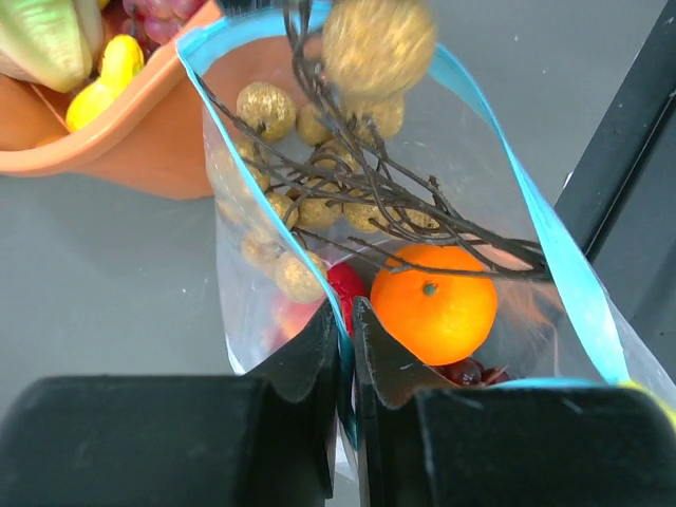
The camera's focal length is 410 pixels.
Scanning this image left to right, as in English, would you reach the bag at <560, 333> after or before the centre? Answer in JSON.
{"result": "after"}
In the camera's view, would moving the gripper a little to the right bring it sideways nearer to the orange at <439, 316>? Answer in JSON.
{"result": "yes"}
